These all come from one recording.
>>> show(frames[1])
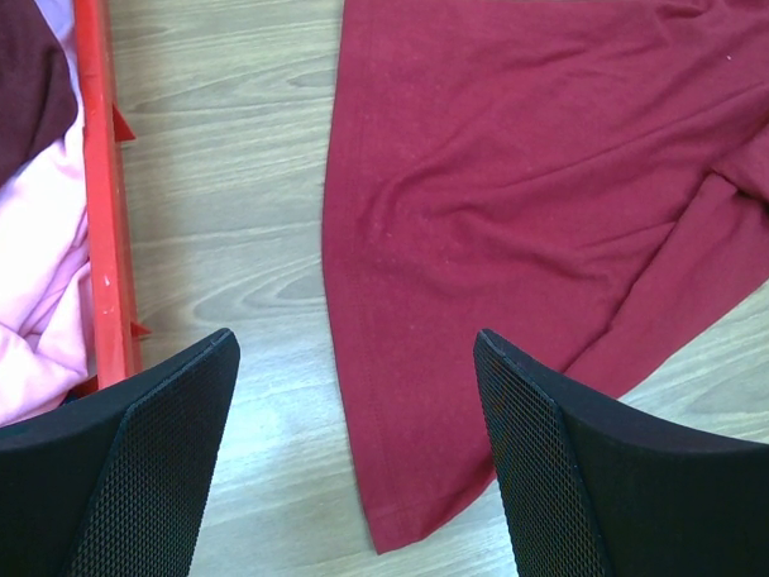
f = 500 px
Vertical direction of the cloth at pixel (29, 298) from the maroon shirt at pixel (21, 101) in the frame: down
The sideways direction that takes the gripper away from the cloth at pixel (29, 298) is right.
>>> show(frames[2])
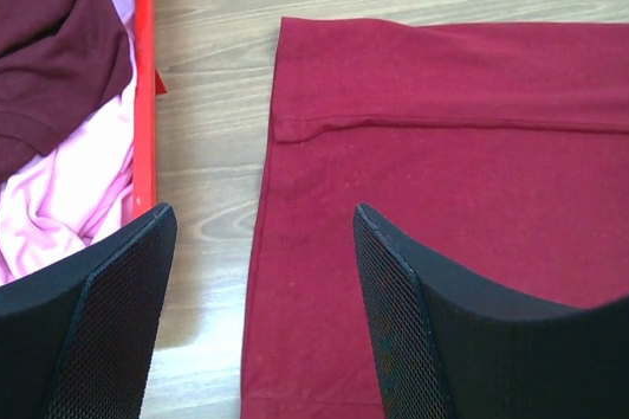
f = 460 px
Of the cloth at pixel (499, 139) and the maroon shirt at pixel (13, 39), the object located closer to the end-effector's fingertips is the maroon shirt.
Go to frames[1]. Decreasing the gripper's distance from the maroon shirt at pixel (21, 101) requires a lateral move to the left.
